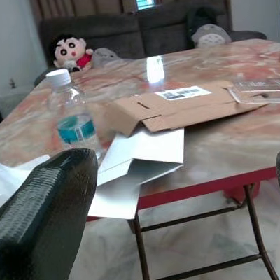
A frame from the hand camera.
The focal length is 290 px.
Question: Need depth of the paper at (129, 165) from the camera.
a. 57 cm
b. 36 cm
Answer: b. 36 cm

Question: Checking: how far is point (155, 145) from my camera right now?
a. 38 cm
b. 74 cm
c. 144 cm
Answer: a. 38 cm

Question: Depth of point (79, 136) from the viewer?
a. 77 cm
b. 272 cm
c. 144 cm
d. 41 cm
Answer: d. 41 cm

Question: How far does the paper at (129, 165) sit from point (148, 200)?
a. 7 cm
b. 3 cm
c. 11 cm
d. 5 cm
Answer: d. 5 cm

Question: Checking: how far is point (171, 181) from point (79, 136)?
a. 30 cm
b. 15 cm
Answer: b. 15 cm

